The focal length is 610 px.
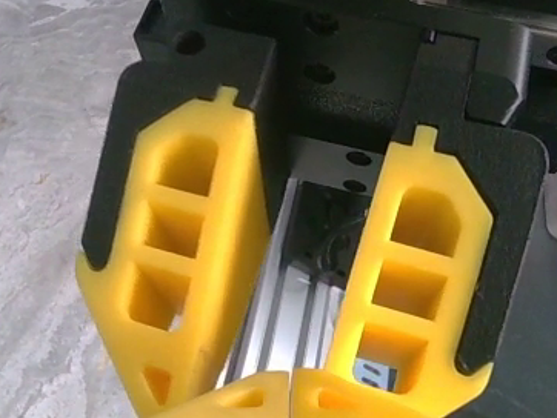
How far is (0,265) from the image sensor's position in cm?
36.0

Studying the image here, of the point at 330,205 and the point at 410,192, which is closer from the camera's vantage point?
the point at 410,192

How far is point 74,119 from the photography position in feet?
1.420

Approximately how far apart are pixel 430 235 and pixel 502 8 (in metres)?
0.047

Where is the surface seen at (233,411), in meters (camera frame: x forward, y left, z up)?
(0.078, 0.006, -0.026)

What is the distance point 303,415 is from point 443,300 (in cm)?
3.4

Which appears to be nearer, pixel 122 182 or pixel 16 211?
pixel 122 182

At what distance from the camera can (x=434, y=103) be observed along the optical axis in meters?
0.103

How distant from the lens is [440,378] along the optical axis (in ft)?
0.321

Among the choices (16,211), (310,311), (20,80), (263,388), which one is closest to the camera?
(263,388)

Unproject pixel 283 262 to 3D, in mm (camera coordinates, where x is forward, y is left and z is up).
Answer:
(492, -4, -42)

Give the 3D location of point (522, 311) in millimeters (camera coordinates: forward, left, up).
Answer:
(635, -253, -106)

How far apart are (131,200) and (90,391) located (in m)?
0.286

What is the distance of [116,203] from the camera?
0.112 m

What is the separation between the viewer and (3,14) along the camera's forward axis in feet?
1.424

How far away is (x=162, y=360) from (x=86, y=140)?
14.12 inches

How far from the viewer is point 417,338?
9.8 cm

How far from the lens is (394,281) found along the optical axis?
104mm

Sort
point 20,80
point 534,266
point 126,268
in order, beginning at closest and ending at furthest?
1. point 126,268
2. point 20,80
3. point 534,266

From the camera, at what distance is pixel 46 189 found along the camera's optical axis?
39.7 cm

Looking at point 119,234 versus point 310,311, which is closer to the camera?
point 119,234

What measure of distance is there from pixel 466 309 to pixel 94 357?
31.6 centimetres
